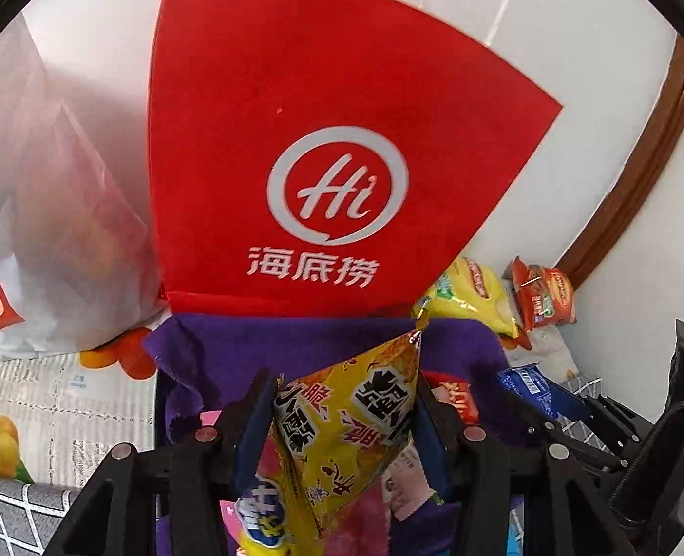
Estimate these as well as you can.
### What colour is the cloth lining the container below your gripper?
The cloth is purple.

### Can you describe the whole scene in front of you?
My black gripper is holding a yellow snack packet over a container lined with purple cloth, which has more colourful packets in it. Behind it stands a red bag with a white logo, with a whitish plastic bag to the left and several small snack packets to the right. The surface underneath has a patterned covering.

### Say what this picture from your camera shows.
It shows a gripper holding a snack packet above a cloth-lined container, with bags and other packets around it.

### how far the yellow triangular snack bag at (x=350, y=430) from the purple cloth-lined bin at (x=296, y=342)
I need it in inches. Format: JSON
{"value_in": 6.8}

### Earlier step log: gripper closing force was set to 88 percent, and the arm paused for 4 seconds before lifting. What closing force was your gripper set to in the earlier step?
88 percent

